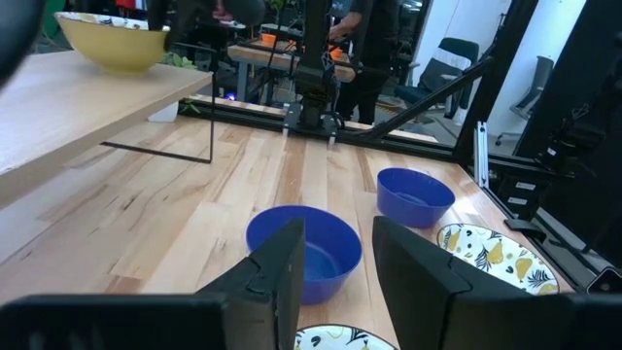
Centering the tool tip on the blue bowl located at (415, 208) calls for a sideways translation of 137 mm to the right.
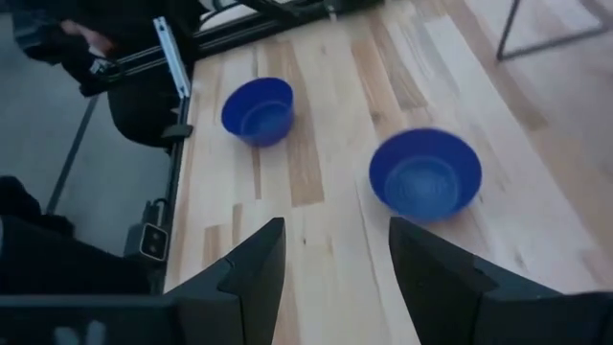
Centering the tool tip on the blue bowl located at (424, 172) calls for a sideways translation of 134 mm to the right.
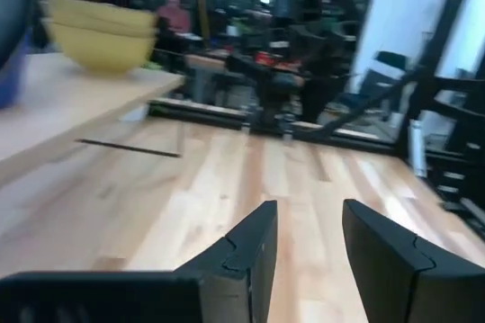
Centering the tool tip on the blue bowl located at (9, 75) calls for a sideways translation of 217 mm to the left.
